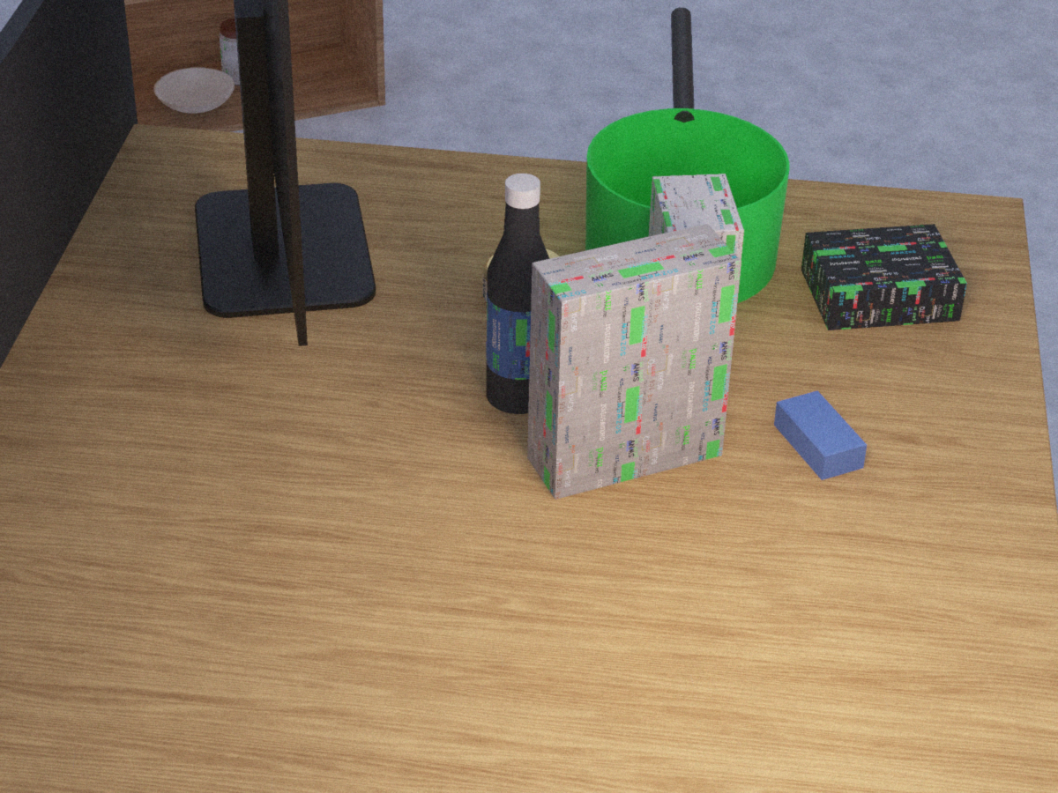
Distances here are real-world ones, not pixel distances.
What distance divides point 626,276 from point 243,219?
0.57 metres

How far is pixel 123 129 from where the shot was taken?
7.459 feet

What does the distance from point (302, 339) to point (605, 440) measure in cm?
28.2

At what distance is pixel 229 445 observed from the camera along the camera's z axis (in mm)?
1870

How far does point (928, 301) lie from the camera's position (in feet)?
6.63

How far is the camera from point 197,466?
1846 mm

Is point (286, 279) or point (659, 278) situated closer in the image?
point (659, 278)

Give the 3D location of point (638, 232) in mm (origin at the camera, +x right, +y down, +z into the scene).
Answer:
(106, -158, 2005)

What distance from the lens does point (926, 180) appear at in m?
3.75

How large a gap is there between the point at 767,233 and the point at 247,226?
531 millimetres

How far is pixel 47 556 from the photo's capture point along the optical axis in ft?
5.74

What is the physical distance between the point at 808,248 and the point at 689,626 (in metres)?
0.53

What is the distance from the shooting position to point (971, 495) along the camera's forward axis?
183.5 cm

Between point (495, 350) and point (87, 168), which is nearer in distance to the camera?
point (495, 350)

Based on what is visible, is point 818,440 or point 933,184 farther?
point 933,184

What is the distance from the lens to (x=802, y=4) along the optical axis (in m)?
4.27

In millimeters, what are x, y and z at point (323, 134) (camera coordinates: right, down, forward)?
(-379, -482, 3830)
